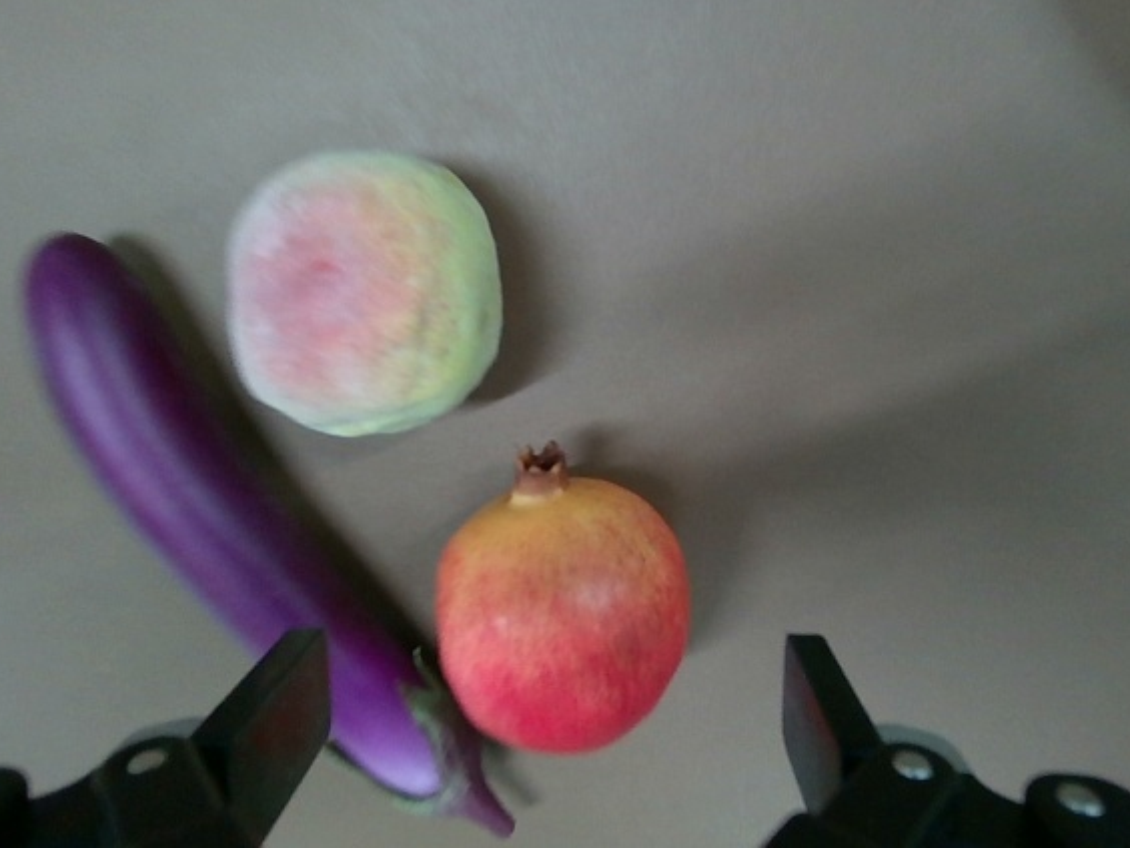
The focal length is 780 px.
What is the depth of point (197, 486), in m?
0.242
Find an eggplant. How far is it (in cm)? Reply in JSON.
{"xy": [161, 452], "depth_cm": 23.8}
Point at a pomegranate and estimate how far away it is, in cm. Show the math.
Pixel: (561, 582)
Edge pixels: (484, 732), (633, 494)
Apparent size = sqrt((633 - 484)^2 + (732 - 494)^2) = 281 px
Real size ≈ 7.5 cm
Distance from the camera = focal length * real size / apparent size = 780 * 7.5 / 281 = 20.8 cm
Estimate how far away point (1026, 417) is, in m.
0.241
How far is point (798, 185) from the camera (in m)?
0.233
